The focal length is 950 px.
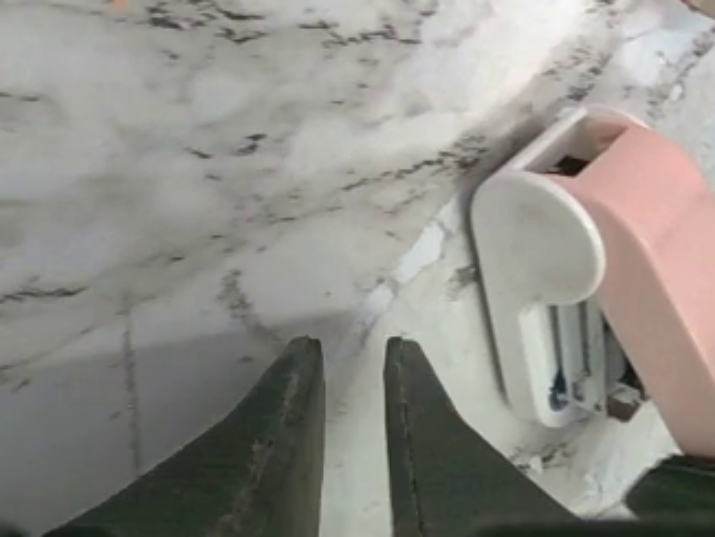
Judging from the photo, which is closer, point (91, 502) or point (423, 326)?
point (91, 502)

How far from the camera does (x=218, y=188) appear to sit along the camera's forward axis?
137 mm

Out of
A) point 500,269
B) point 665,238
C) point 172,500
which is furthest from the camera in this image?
point 500,269

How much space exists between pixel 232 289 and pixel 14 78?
45 mm

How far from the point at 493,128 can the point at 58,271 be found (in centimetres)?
8.1

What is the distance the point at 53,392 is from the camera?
5.16 inches

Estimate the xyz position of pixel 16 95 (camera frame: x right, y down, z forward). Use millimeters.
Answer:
(-41, -21, 115)

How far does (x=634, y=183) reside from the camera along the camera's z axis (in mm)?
150

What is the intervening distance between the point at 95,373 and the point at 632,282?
0.274 ft

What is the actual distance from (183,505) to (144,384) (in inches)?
2.30

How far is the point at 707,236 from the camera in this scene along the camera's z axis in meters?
0.15

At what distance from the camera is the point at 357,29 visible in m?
0.14

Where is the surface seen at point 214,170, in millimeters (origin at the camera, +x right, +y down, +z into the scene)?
(-20, -14, 136)

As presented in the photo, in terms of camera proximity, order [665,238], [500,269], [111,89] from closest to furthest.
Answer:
[111,89], [665,238], [500,269]

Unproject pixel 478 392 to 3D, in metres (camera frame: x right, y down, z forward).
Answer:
(0.024, 0.025, 0.189)

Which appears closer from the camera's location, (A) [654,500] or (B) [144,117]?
(B) [144,117]

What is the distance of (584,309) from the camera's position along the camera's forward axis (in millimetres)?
180

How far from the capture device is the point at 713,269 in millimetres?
154

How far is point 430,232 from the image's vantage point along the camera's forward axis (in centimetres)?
16.7

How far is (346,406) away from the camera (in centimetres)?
16.8

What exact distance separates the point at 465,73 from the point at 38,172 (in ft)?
0.24

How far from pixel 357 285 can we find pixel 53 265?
2.07 inches

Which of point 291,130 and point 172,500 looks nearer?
point 172,500
